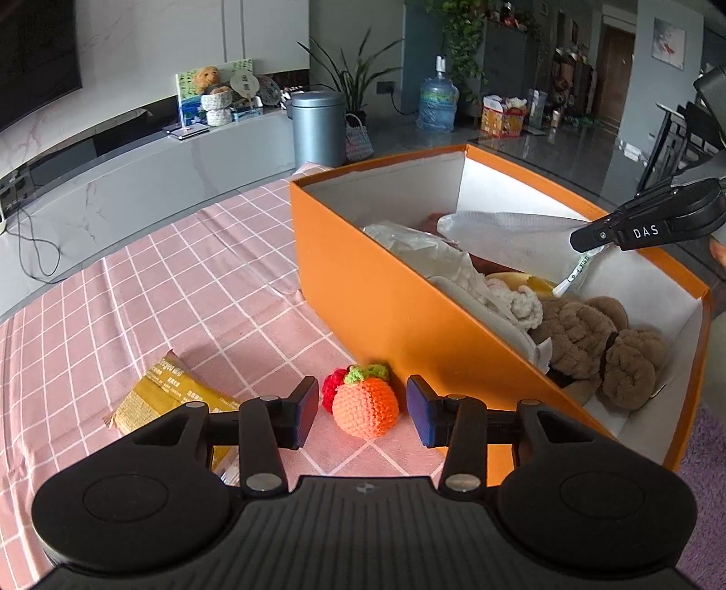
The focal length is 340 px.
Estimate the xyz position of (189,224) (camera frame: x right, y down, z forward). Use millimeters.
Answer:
(-228, -102, 388)

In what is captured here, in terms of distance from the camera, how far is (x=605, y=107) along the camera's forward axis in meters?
3.571

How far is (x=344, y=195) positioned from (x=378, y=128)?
212.2cm

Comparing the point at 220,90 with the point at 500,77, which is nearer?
the point at 220,90

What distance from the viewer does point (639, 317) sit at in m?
0.227

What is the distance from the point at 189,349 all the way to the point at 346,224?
6.49 inches

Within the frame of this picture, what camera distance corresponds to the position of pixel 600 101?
3594mm

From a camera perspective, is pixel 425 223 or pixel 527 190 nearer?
pixel 527 190

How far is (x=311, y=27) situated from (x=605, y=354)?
1.976 meters

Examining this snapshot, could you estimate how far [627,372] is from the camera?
18.5cm

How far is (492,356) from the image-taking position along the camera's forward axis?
0.424 feet

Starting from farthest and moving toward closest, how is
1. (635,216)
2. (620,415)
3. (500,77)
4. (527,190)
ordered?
(500,77) → (527,190) → (620,415) → (635,216)

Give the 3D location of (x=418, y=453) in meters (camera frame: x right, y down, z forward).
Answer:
(0.032, 0.092, 0.191)

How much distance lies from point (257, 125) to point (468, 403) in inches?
61.68

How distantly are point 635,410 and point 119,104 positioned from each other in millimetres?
1790

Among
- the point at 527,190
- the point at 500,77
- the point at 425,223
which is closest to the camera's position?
the point at 527,190

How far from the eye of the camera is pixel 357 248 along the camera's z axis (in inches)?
7.27

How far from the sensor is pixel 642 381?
0.174 m

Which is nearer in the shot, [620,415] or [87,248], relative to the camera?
[620,415]

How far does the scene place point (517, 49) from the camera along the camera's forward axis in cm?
204.3

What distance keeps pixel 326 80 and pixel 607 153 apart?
2.706 metres

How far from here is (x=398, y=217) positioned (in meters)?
0.330

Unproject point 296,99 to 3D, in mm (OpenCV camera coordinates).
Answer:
(-297, -879, 1244)
